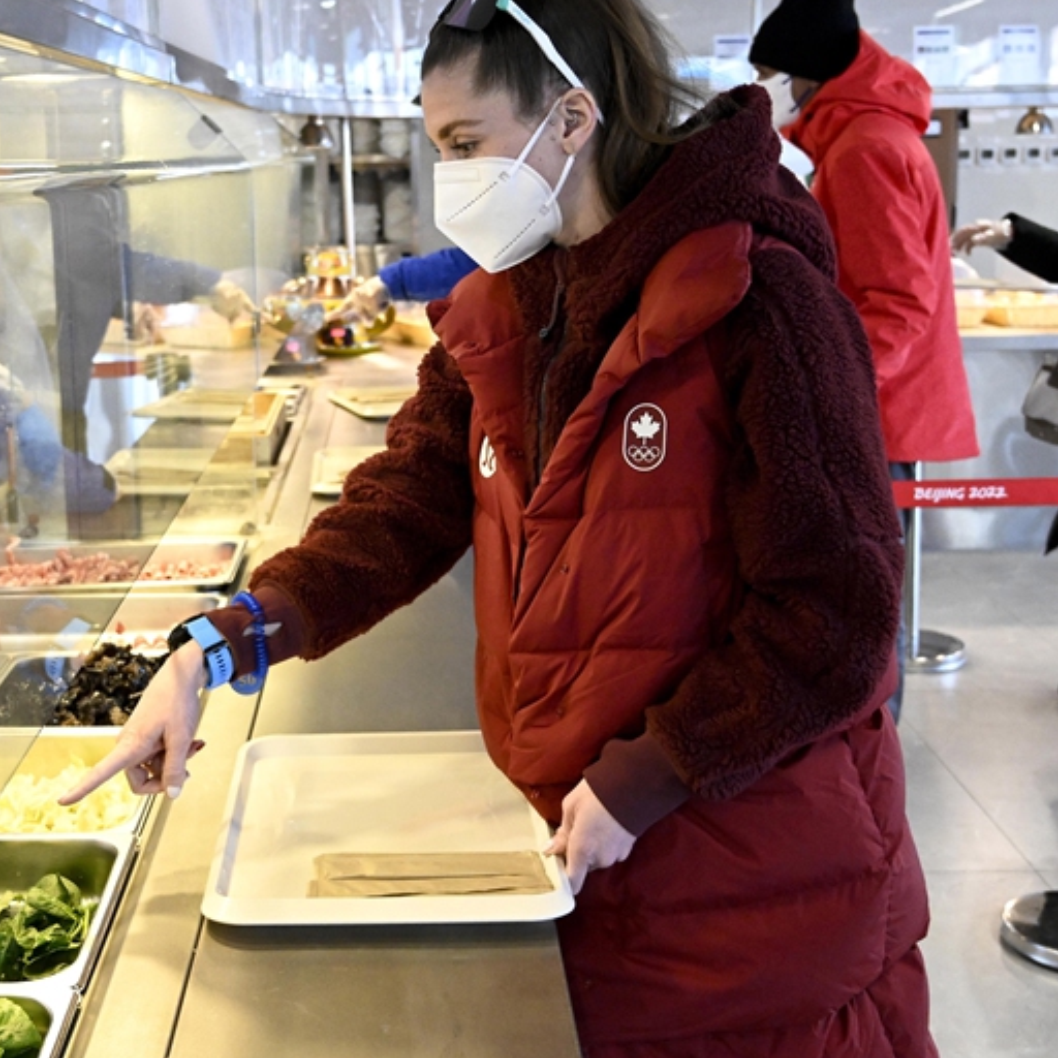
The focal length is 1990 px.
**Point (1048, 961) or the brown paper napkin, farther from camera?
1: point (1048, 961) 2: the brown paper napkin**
1: point (1048, 961)

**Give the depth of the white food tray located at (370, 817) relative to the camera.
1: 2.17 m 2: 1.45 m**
1: 2.17 m

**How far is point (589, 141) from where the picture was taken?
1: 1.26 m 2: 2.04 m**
2: 2.04 m

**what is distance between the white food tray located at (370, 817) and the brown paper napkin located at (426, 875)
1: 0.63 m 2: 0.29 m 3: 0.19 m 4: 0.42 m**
3: 0.19 m

